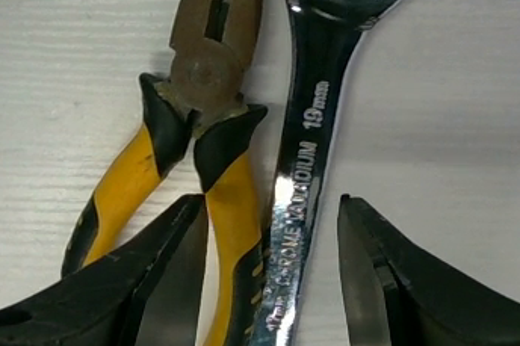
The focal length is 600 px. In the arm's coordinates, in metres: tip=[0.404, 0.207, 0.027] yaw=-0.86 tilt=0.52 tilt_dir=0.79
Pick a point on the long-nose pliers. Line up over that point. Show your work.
Long-nose pliers: at (215, 38)
Where the gripper would land: (274, 179)
Error right in the picture ≈ -0.014 m
Error up in the picture ≈ 0.041 m
Picture right, in the arm's axes = (cos(yaw), sin(yaw)) = (cos(-0.86), sin(-0.86)) = (0.652, -0.758)
Picture up, in the arm's axes = (-sin(yaw), cos(yaw)) = (0.758, 0.652)
Move = error right * picture right + error up * picture up = -0.014 * (0.652, -0.758) + 0.041 * (0.758, 0.652) = (0.022, 0.037) m
New position = tip + move = (0.404, 0.207) + (0.022, 0.037) = (0.426, 0.244) m
Distance to move = sqrt(0.022^2 + 0.037^2) = 0.043 m
Lined up to begin with (within 0.02 m)? 0.043 >= 0.02, so no
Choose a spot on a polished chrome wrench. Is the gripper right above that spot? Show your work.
Polished chrome wrench: at (313, 92)
Where the gripper would land: (274, 179)
Error right in the picture ≈ 0.011 m
Error up in the picture ≈ 0.025 m
Picture right, in the arm's axes = (cos(yaw), sin(yaw)) = (cos(-0.86), sin(-0.86)) = (0.652, -0.758)
Picture up, in the arm's axes = (-sin(yaw), cos(yaw)) = (0.758, 0.652)
Move = error right * picture right + error up * picture up = 0.011 * (0.652, -0.758) + 0.025 * (0.758, 0.652) = (0.026, 0.008) m
New position = tip + move = (0.404, 0.207) + (0.026, 0.008) = (0.430, 0.215) m
Distance to move = sqrt(0.026^2 + 0.008^2) = 0.027 m
Lined up (within 0.02 m)? 0.027 >= 0.02, so no
